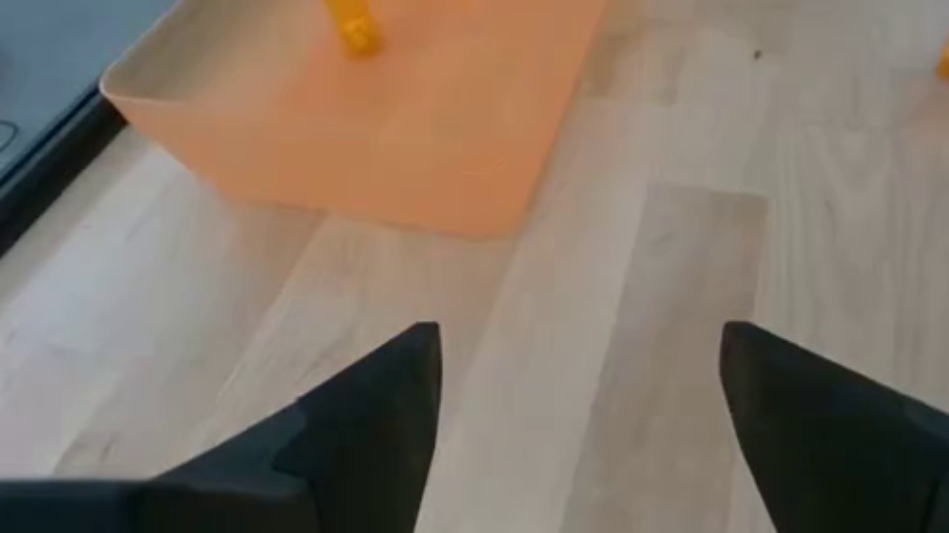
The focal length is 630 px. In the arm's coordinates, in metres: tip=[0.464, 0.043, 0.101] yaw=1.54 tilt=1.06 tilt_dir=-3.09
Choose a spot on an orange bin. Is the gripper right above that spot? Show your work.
Orange bin: at (359, 139)
Where the gripper would land: (610, 527)
Error right in the picture ≈ -0.077 m
Error up in the picture ≈ 0.114 m
Picture right, in the arm's axes = (cos(yaw), sin(yaw)) = (cos(1.54), sin(1.54)) = (0.031, 1.000)
Picture up, in the arm's axes = (-sin(yaw), cos(yaw)) = (-1.000, 0.031)
Move = error right · picture right + error up · picture up = -0.077 · (0.031, 1.000) + 0.114 · (-1.000, 0.031) = (-0.116, -0.073) m
New position = tip + move = (0.464, 0.043) + (-0.116, -0.073) = (0.348, -0.030) m
Distance to move = √((-0.116)² + (-0.073)²) = 0.137 m
Lined up (within 0.02 m)? 0.137 ≥ 0.02, so no
